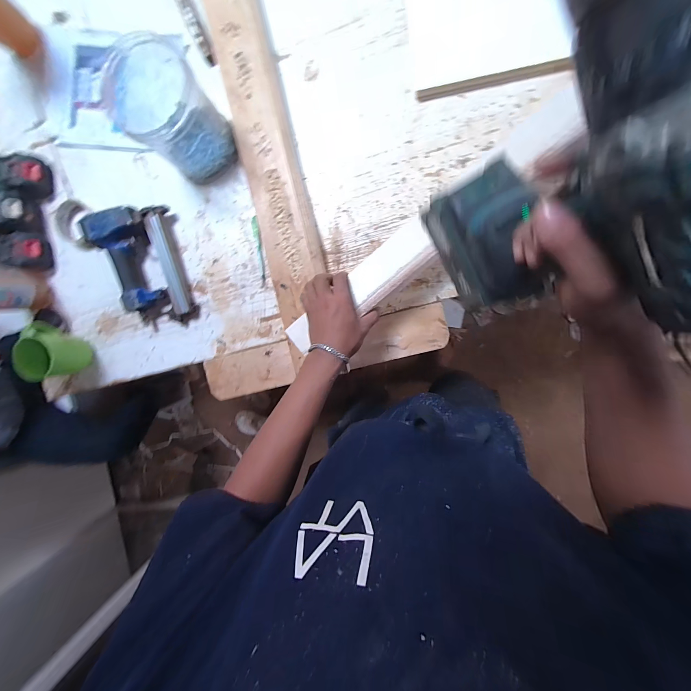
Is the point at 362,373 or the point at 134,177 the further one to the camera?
the point at 362,373

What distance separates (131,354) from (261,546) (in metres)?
0.566

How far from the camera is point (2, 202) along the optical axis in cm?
58.9

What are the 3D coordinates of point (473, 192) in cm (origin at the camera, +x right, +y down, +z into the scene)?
(12.6, -15.0, 28.9)

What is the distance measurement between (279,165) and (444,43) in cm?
34.5

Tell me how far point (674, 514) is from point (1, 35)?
4.044 feet

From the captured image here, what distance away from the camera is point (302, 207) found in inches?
20.95

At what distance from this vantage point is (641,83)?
11.3 cm

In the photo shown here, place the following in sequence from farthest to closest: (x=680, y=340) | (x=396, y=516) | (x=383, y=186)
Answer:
(x=680, y=340) → (x=383, y=186) → (x=396, y=516)

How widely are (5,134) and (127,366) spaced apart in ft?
1.980

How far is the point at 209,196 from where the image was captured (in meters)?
0.584

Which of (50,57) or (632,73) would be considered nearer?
(632,73)

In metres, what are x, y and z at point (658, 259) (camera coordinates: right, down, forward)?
(0.144, -0.040, 0.135)

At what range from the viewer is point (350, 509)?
0.263 m

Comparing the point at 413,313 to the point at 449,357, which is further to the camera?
the point at 449,357

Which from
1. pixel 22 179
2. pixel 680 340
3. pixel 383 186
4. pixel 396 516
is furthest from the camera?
pixel 680 340

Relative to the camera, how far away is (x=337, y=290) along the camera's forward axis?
46.5 cm

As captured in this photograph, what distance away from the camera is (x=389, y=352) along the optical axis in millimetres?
566

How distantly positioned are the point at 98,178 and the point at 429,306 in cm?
72.6

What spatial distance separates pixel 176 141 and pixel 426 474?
0.653m

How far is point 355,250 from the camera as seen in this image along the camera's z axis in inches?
21.90

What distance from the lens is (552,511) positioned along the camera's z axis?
0.289 metres

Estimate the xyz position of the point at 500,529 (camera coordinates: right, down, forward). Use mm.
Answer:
(141, 167, 266)
